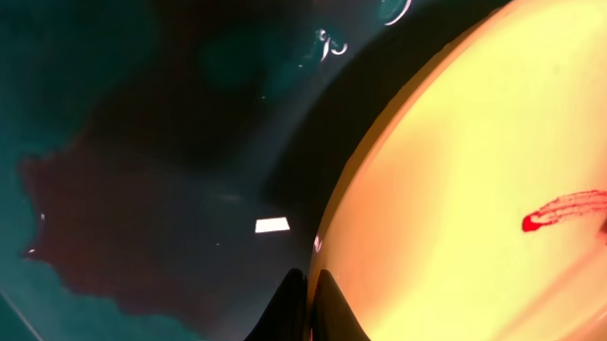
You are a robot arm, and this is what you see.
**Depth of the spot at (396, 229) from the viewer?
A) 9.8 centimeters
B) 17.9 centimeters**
A)

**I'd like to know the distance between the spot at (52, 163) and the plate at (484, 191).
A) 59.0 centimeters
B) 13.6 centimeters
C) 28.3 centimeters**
B)

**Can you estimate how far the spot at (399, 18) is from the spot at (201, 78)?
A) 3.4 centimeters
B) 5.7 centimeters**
B)

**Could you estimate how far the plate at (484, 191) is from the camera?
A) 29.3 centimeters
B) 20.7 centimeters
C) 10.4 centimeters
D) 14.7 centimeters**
C)

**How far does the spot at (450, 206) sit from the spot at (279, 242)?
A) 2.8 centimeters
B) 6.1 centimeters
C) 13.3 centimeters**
B)

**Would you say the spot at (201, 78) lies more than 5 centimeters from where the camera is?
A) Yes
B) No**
A)

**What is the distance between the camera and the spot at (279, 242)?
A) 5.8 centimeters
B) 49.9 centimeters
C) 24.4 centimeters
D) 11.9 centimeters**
D)

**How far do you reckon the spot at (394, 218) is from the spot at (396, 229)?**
0.4 centimeters

